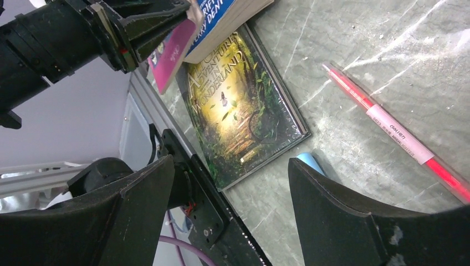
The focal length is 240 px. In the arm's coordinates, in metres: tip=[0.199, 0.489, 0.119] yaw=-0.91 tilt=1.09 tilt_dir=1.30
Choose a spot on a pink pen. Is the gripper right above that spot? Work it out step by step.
Pink pen: pixel (399, 133)
Going straight down, the gripper lands at: (319, 147)
Error right in the image ≈ 0.063 m
Error up in the image ≈ 0.017 m
Image right, in the arm's axes = (cos(yaw), sin(yaw)) = (cos(-0.91), sin(-0.91)) = (0.614, -0.790)
Image up, in the arm's axes = (-sin(yaw), cos(yaw)) = (0.790, 0.614)
Move = error right · image right + error up · image up = 0.063 · (0.614, -0.790) + 0.017 · (0.790, 0.614) = (0.052, -0.039) m
Goal = tip + move = (0.199, 0.489) + (0.052, -0.039) = (0.251, 0.450) m
Length of the move = √(0.052² + (-0.039)²) = 0.065 m
Lined up (within 0.02 m)? 0.065 ≥ 0.02, so no
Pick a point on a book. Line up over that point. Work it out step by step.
Book: pixel (230, 166)
Going straight down, the gripper lands at: (319, 147)
Error right in the image ≈ -0.105 m
Error up in the image ≈ -0.032 m
Image right, in the arm's axes = (cos(yaw), sin(yaw)) = (cos(-0.91), sin(-0.91)) = (0.614, -0.790)
Image up, in the arm's axes = (-sin(yaw), cos(yaw)) = (0.790, 0.614)
Move = error right · image right + error up · image up = -0.105 · (0.614, -0.790) + (-0.032) · (0.790, 0.614) = (-0.090, 0.063) m
Goal = tip + move = (0.199, 0.489) + (-0.090, 0.063) = (0.109, 0.552) m
Length of the move = √((-0.090)² + 0.063²) = 0.110 m
Lined up already (within 0.02 m)? 0.110 ≥ 0.02, so no
